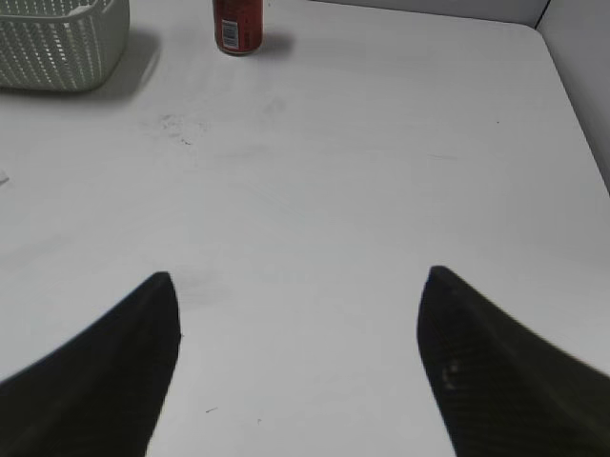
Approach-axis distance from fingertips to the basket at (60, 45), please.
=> roughly 34.2 centimeters
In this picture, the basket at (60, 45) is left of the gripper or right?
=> left
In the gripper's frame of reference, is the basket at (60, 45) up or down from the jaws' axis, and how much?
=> up: 3.5 centimeters
